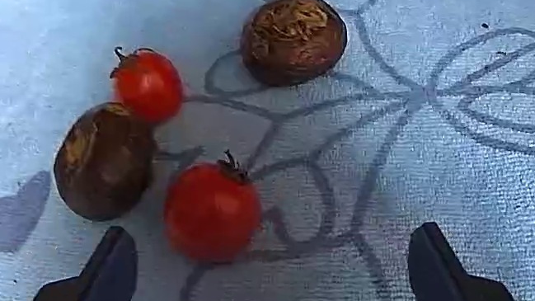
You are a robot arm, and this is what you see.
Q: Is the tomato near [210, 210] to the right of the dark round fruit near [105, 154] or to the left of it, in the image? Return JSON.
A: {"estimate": "right"}
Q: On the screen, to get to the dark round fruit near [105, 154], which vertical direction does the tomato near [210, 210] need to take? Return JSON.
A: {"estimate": "up"}
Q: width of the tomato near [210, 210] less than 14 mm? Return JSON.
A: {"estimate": false}
